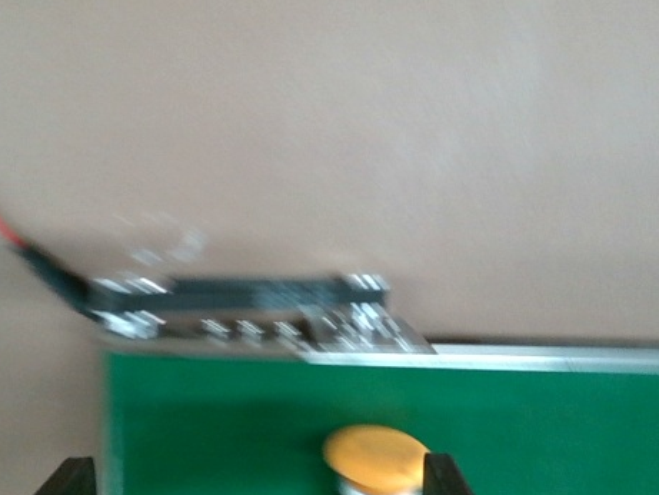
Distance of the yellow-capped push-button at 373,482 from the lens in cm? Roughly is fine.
21 centimeters
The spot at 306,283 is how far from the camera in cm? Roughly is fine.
25 centimeters
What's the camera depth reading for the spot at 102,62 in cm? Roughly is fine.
26 centimeters
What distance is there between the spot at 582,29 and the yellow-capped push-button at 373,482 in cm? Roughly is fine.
24 centimeters
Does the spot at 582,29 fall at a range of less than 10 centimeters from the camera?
no
